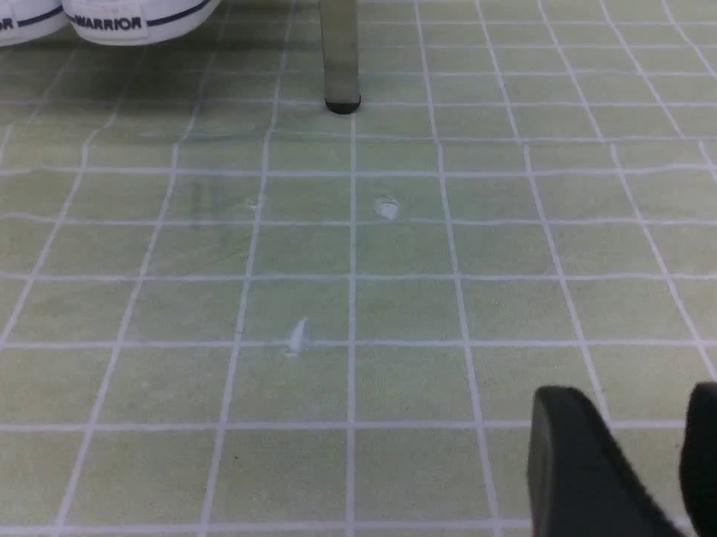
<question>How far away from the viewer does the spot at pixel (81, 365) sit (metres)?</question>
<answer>0.273 metres</answer>
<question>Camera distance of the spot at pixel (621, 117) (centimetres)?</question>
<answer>41.5 centimetres</answer>
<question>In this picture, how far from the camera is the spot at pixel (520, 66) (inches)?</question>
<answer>18.2 inches</answer>
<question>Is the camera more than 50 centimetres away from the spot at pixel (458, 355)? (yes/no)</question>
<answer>no</answer>
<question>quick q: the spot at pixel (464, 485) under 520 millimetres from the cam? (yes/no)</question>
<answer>yes</answer>
